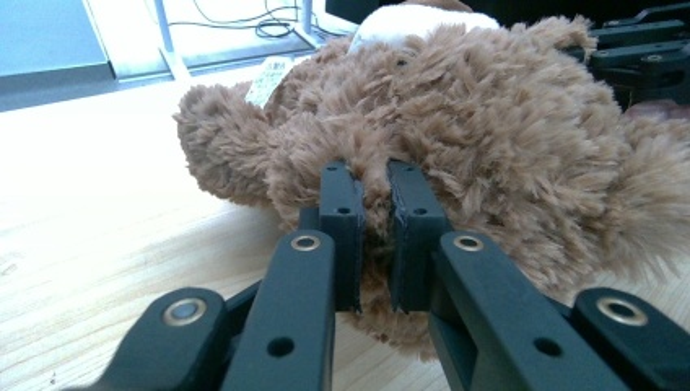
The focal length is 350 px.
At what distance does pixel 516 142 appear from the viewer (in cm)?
10.2

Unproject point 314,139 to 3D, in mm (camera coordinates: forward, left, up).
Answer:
(114, 10, 18)

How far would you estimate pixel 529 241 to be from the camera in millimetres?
105

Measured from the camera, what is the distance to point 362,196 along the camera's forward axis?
93 mm

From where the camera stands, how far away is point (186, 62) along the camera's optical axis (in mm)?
1686

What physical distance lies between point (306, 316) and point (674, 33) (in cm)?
25.5

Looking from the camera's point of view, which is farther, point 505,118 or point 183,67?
point 183,67

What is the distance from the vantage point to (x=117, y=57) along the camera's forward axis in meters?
1.64

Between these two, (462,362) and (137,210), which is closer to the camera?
(462,362)

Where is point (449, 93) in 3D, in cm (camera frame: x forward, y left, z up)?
(10.5, -3.1, 3.0)

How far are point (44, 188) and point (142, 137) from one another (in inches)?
3.50

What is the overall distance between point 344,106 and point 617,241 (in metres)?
0.09

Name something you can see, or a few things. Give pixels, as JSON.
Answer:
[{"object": "white tag", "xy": [269, 77]}]

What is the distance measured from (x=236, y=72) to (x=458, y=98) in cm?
40.2

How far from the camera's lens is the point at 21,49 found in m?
1.31

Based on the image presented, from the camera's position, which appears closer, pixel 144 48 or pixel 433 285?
pixel 433 285

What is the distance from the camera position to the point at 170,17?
1877 millimetres

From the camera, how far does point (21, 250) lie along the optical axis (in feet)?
0.80
